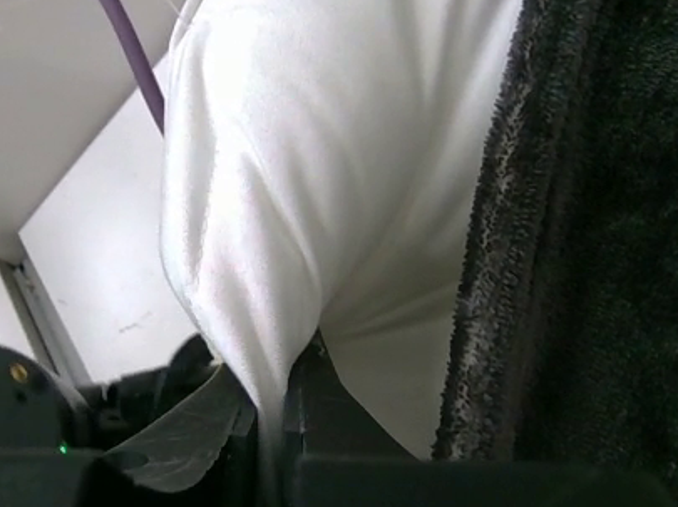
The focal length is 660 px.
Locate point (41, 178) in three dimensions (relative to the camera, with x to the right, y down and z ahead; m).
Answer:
(-0.364, -0.092, 0.785)

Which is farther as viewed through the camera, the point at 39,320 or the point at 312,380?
the point at 39,320

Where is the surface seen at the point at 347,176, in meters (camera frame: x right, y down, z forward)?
(0.002, -0.017, 0.142)

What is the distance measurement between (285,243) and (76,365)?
1.958ft

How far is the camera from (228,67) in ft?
0.445

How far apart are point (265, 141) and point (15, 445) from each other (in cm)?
12.5

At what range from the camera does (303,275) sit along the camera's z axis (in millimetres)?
126

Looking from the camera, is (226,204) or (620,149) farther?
(620,149)

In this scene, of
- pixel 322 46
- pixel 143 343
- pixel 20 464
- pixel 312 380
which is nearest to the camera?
pixel 20 464

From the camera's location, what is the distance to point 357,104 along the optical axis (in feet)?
0.479

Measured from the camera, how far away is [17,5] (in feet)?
2.190

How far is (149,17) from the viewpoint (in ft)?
2.496

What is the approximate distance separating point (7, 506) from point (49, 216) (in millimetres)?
821

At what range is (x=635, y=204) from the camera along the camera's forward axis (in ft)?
0.643

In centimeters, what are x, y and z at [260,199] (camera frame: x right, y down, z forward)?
(-1.5, -1.0, 12.6)

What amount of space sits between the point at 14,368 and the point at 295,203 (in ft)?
0.401

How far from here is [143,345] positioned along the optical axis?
616 millimetres

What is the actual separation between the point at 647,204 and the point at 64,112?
2.349 feet

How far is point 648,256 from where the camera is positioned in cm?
19.5

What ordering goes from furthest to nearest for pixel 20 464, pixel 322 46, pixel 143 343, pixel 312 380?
pixel 143 343
pixel 322 46
pixel 312 380
pixel 20 464

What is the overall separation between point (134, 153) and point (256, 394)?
693mm

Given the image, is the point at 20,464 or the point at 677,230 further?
the point at 677,230

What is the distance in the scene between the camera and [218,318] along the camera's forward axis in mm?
111
